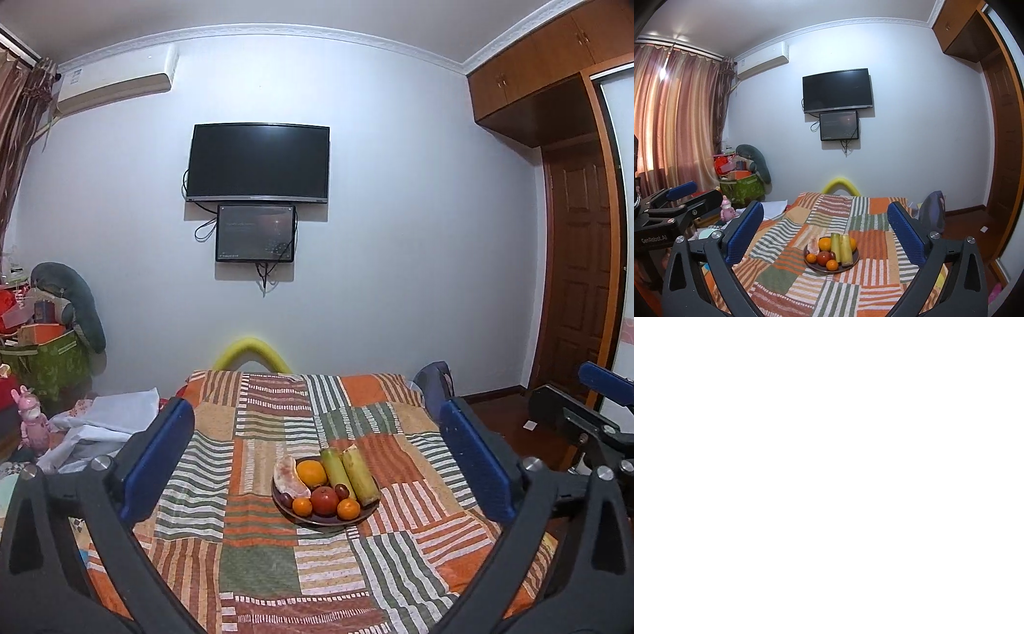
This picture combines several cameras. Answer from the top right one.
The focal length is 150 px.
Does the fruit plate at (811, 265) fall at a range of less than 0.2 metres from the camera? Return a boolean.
false
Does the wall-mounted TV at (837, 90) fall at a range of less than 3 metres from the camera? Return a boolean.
true
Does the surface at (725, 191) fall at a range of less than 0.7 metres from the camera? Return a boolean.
false
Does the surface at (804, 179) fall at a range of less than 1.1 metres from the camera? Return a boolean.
false
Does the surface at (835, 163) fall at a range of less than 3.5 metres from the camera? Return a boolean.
true
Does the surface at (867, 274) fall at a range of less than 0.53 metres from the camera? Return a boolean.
true
